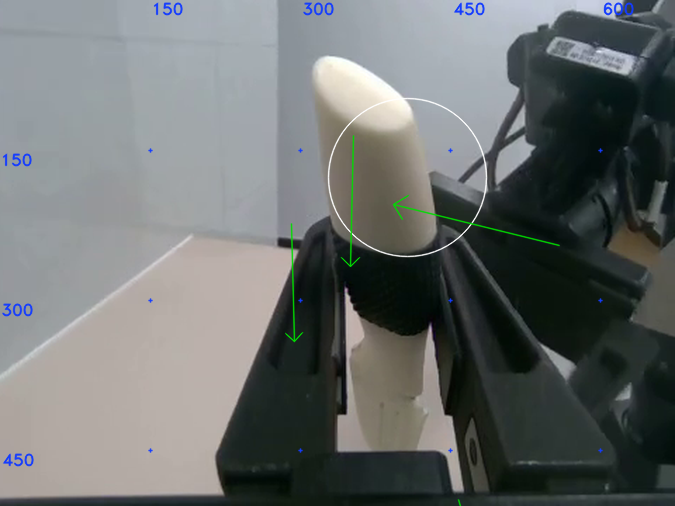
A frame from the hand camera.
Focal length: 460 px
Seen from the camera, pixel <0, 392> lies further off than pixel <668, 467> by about 11.6 centimeters.
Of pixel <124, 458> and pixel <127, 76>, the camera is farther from pixel <127, 76>.
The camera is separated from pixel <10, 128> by 55.9 centimeters.
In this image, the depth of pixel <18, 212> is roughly 59.1 centimeters.
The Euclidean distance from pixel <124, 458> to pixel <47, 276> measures 31.2 centimeters.
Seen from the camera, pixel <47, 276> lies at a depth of 65.1 centimeters.
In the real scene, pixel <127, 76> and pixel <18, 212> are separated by 28.9 centimeters, point to point.
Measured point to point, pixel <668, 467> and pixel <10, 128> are 82.0 centimeters apart.
